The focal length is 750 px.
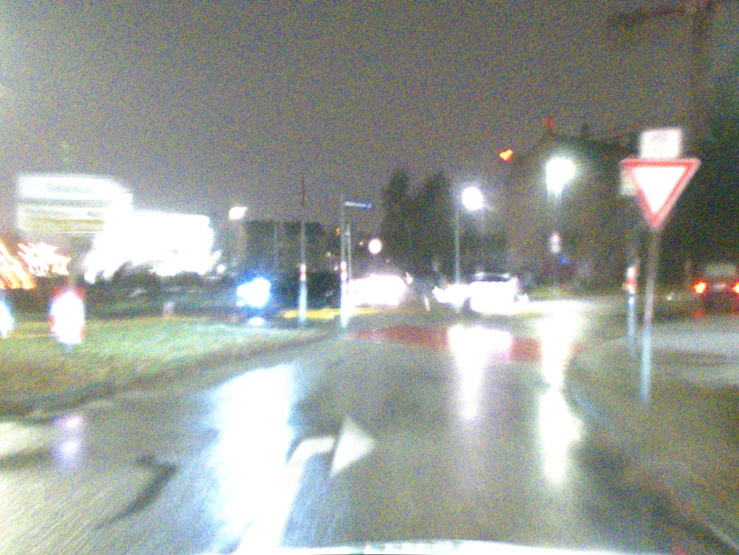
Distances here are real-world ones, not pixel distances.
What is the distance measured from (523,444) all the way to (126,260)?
26.6ft

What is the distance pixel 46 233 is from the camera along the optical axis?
41.0 ft

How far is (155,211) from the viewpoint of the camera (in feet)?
41.8

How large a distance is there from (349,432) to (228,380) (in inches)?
144

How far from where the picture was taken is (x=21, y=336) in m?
16.8

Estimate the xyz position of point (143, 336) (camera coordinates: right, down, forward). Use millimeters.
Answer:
(-4894, 1213, 16120)

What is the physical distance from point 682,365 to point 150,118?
9.56 metres

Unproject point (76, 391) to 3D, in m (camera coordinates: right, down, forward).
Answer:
(-3.55, 1.31, 9.02)

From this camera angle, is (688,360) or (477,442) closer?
(477,442)

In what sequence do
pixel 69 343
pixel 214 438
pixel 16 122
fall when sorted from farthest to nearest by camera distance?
pixel 69 343, pixel 16 122, pixel 214 438

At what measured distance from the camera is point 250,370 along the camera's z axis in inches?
461

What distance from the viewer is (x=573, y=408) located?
28.1 ft

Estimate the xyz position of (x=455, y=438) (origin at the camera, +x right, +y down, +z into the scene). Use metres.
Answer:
(0.83, 1.48, 7.19)

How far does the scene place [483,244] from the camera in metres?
29.8

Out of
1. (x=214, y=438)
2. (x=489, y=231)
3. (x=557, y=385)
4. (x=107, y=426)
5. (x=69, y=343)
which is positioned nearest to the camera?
(x=214, y=438)

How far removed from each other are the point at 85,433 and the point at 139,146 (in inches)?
258

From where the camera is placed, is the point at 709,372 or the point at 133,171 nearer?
the point at 709,372

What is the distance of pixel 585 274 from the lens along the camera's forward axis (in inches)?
2492

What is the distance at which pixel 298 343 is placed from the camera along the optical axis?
15.7 m

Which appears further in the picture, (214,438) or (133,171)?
(133,171)

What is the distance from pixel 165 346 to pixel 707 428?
30.7 feet

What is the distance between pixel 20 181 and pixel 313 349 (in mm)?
6173

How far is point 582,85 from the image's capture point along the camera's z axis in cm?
876
